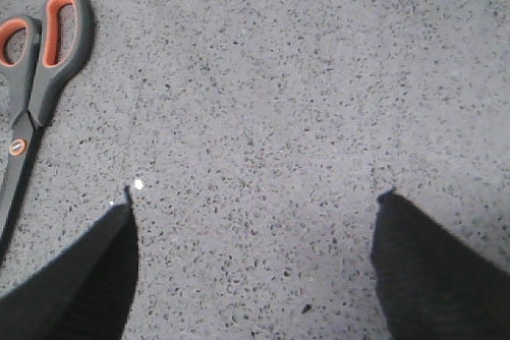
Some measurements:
### Quick one: is the scissors leftward of the tool tip? Write 1 for yes and 0 for no.
1

### Along the approach vector, what's the offset from the TCP to the scissors? I need it in mm.
214 millimetres.

